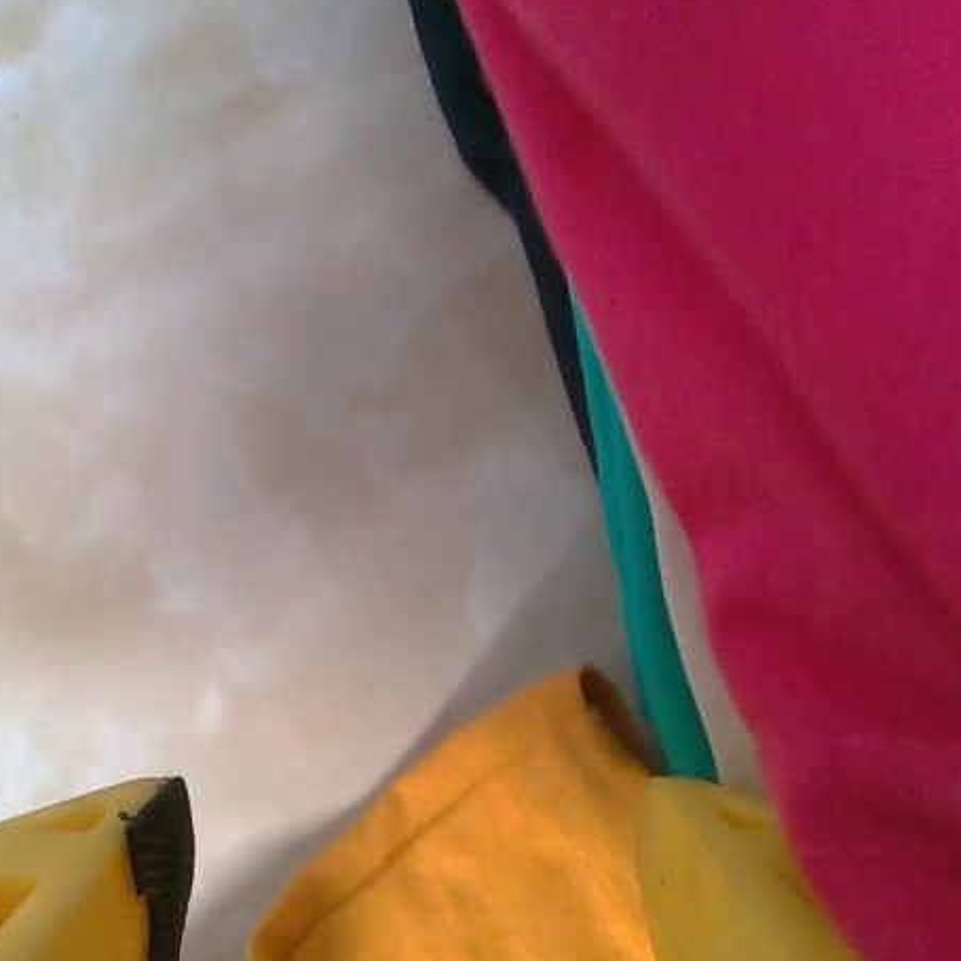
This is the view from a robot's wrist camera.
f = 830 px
Prompt: Which horizontal direction does the orange cloth seen at (x=484, y=886) take toward the teal strip seen at (x=664, y=687) in this image, right or left?
Response: Right.

Prompt: Ignoring horizontal offset, is the teal strip seen at (x=664, y=687) down or up from the orange cloth seen at (x=484, y=886) in the frame?
Response: Up.

